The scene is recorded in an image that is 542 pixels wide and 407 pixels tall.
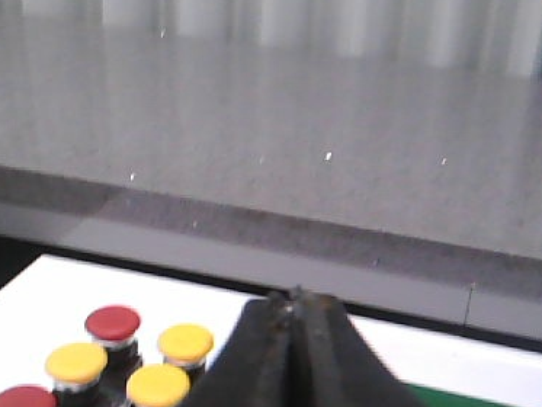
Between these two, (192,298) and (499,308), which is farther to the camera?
(192,298)

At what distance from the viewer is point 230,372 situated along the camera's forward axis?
9.5 cm

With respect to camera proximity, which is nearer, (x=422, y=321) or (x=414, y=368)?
(x=414, y=368)

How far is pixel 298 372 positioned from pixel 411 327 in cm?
56.4

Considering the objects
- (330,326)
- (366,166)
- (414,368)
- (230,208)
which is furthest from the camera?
(366,166)

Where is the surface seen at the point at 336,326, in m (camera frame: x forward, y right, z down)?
(0.108, 0.010, 0.019)

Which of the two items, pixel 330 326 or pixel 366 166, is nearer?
pixel 330 326

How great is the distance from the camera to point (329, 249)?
63.4 cm

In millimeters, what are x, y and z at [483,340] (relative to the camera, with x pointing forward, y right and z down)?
(638, 189, 122)

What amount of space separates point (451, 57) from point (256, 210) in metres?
0.705

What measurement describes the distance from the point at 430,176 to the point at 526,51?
0.578 metres

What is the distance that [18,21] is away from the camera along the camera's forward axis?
1.285 m

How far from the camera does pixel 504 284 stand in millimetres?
599

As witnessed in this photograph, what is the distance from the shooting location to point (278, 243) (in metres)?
0.646

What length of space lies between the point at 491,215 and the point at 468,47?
2.124 ft

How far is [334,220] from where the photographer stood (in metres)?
0.621

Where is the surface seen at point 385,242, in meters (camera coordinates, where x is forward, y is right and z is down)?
(0.612, 0.099, 0.033)

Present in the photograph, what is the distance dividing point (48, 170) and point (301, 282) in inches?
10.36

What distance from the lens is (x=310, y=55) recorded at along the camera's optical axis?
3.867 feet

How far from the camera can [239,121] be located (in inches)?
33.46

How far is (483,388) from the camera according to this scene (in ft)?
1.878

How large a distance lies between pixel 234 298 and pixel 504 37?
77.8cm

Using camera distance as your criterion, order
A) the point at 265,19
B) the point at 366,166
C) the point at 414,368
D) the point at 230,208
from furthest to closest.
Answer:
the point at 265,19 → the point at 366,166 → the point at 230,208 → the point at 414,368
